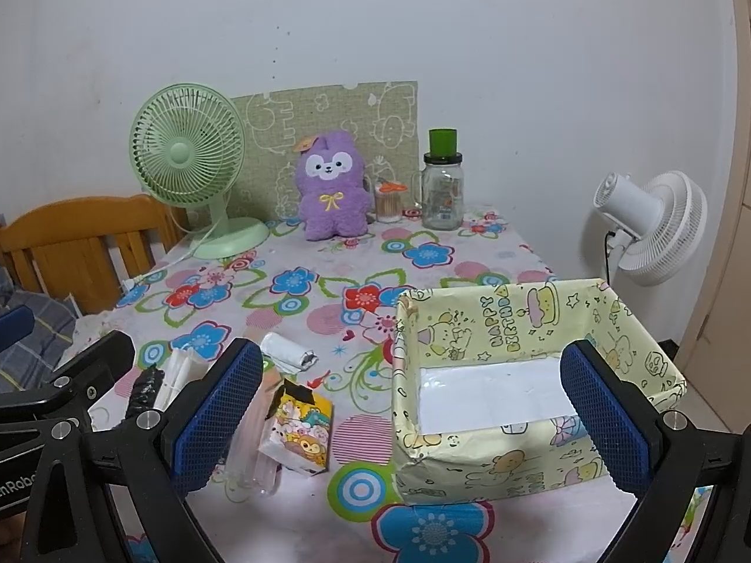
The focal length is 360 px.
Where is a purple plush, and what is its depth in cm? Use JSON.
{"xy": [330, 170], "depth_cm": 66.1}
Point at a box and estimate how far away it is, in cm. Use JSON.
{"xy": [479, 331], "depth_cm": 31.6}
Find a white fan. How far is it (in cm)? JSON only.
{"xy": [658, 220], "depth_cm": 66.9}
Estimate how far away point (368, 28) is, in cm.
64.8
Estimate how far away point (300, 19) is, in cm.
62.0
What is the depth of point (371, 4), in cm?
62.7
